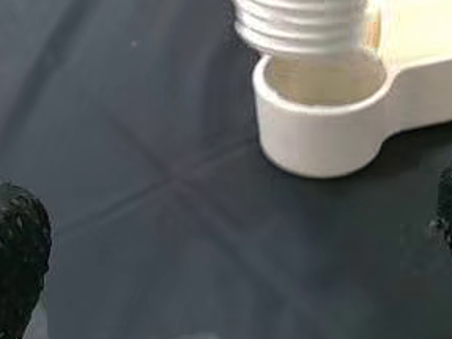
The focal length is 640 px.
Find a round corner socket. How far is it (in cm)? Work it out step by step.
Location: (322, 108)
Opposite edges: (257, 120), (389, 110)
Apparent span = √((389 − 257)² + (120 − 110)²) = 132 px
True span ≈ 5.4 cm
Distance from the camera = focal length × true span / apparent span = 640 × 5.4 / 132 = 26.2 cm
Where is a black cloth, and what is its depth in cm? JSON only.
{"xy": [74, 68], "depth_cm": 35.3}
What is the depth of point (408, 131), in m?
0.285
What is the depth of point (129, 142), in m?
0.300
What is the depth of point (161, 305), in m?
0.228
